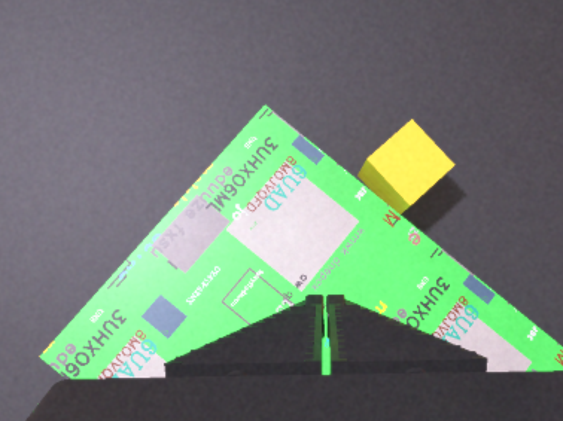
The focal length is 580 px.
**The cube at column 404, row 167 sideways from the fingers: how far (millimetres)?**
Right 34 mm

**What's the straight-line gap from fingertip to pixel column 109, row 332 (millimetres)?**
~114 mm

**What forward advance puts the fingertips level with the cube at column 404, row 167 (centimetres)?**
~8.9 cm

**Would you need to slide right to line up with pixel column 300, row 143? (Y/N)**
N

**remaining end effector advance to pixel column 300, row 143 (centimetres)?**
~10.3 cm

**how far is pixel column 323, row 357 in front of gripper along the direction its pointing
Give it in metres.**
~0.061 m

